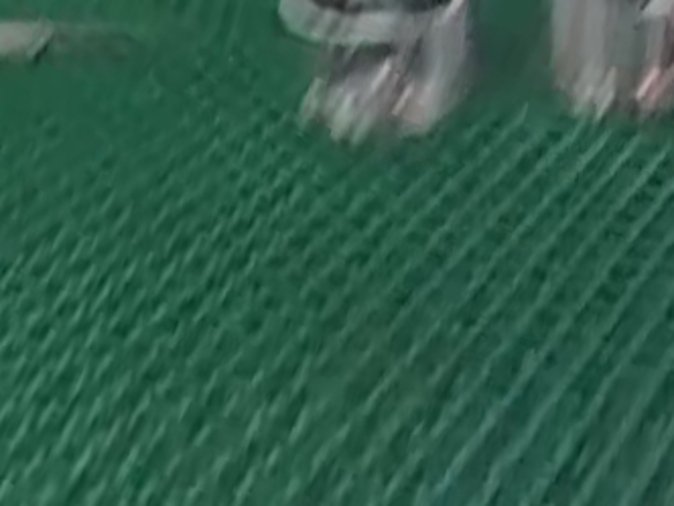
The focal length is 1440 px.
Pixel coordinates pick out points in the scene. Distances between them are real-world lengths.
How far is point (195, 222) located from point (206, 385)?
7.8cm

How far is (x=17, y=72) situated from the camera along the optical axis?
0.53 metres

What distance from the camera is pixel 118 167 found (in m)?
0.48

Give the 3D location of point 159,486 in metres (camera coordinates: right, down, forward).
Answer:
(-0.043, 0.057, 0.352)

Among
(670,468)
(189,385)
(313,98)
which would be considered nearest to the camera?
(670,468)

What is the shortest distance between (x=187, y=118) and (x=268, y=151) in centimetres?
3.8

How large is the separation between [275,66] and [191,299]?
131 mm

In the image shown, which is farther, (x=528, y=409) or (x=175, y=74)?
(x=175, y=74)

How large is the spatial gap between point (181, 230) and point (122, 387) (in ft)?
0.24

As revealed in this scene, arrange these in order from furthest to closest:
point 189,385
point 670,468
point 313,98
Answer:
point 313,98, point 189,385, point 670,468

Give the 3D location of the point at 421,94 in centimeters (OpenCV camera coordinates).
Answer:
(2.8, -5.3, 48.1)

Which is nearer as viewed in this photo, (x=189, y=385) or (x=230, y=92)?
(x=189, y=385)

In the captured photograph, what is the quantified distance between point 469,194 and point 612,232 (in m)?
0.05

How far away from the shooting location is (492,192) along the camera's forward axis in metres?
0.46

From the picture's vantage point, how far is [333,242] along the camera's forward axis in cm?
43.6

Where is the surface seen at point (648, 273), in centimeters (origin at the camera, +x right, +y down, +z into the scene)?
(9.1, 0.6, 41.9)

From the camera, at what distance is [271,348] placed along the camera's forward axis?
396mm

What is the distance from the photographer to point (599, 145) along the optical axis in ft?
1.57

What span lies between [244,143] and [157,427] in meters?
0.15

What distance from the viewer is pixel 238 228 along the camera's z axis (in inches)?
17.55

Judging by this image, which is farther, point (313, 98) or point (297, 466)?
point (313, 98)

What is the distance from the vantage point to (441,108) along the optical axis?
0.49 metres

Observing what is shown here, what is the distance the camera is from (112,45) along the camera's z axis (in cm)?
55.0
